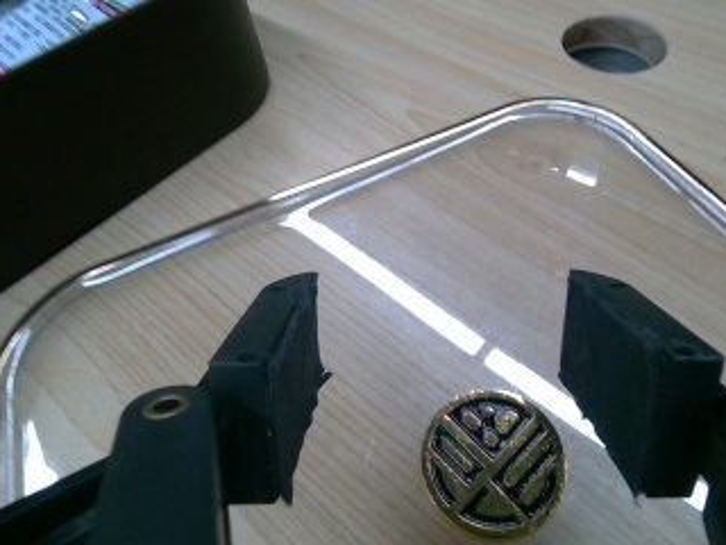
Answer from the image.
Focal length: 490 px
Okay, how far behind point (366, 282) does point (314, 169) sit in metres? Number only.
=> 0.036
Estimate, in the real 3D scene, the distance from point (513, 518) to point (314, 169). (Unit: metres) Number only.
=> 0.154
How far is point (321, 126) from me, looking through this camera in metres? Number only.
=> 0.225
